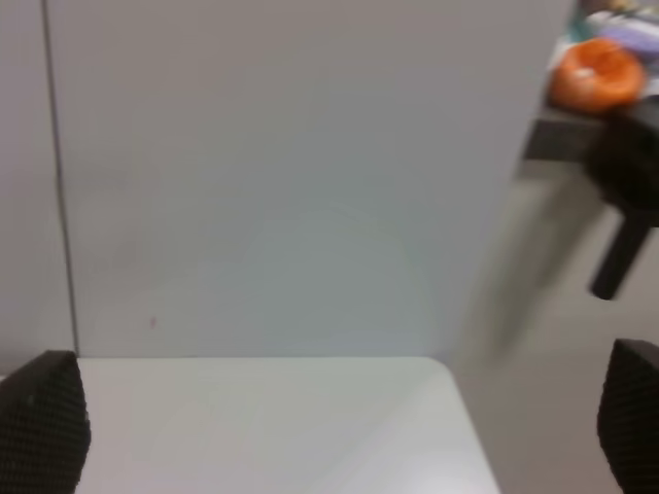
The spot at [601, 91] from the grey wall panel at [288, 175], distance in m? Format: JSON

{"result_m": 0.436}

